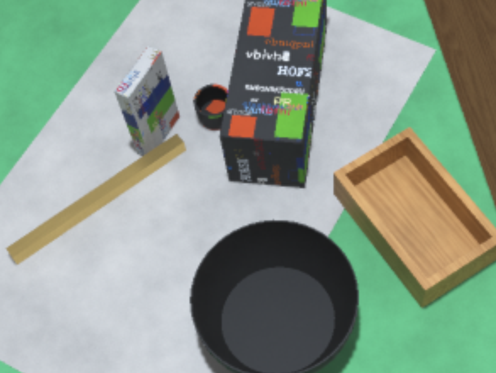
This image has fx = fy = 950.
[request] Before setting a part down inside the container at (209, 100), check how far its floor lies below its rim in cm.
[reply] 2.0
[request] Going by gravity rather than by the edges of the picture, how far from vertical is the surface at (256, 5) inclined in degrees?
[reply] 90
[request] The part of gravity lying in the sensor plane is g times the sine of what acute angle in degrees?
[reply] 29
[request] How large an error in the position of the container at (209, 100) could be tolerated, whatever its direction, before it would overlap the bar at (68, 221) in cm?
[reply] 2.4
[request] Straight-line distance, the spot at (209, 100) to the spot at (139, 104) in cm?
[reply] 9.5
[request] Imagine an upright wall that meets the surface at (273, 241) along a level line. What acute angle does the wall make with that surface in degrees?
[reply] 18
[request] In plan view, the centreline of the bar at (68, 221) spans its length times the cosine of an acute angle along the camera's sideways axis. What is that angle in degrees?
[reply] 37
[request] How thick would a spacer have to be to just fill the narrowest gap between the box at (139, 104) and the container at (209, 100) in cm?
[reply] 1.5
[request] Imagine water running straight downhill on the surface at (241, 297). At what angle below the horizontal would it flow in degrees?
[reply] 1
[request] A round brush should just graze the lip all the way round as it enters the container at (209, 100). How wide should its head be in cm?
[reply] 2.8
